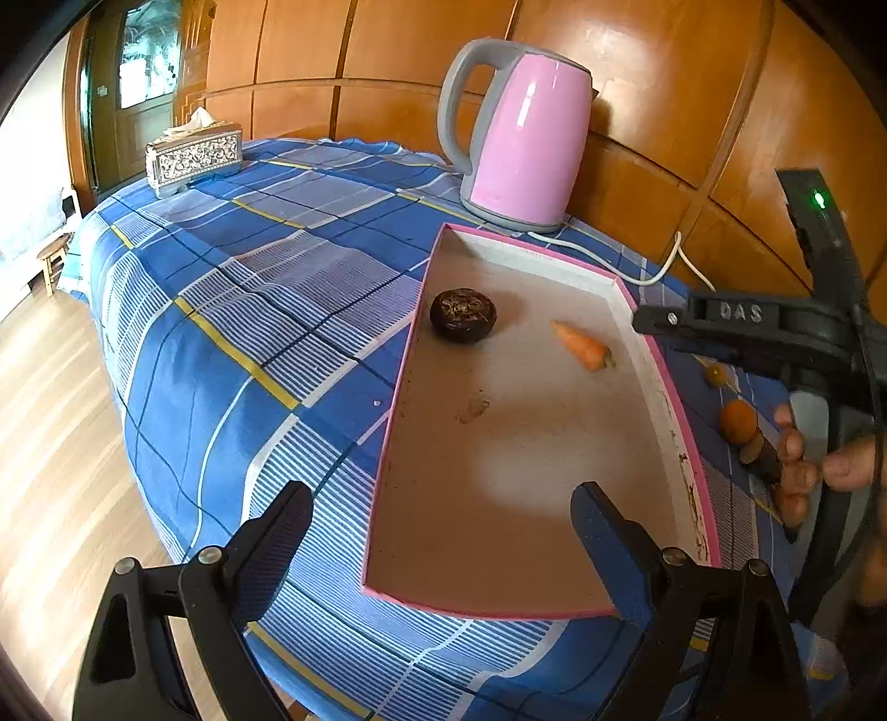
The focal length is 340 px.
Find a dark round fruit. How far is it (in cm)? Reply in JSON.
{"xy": [463, 315], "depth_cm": 21.1}
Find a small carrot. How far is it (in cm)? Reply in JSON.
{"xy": [584, 345], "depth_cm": 23.1}
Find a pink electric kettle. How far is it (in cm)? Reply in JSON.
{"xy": [524, 133], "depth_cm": 29.4}
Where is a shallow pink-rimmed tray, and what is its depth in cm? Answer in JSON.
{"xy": [688, 444], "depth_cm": 17.5}
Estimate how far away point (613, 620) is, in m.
0.13
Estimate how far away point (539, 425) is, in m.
0.19
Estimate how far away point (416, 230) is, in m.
0.33
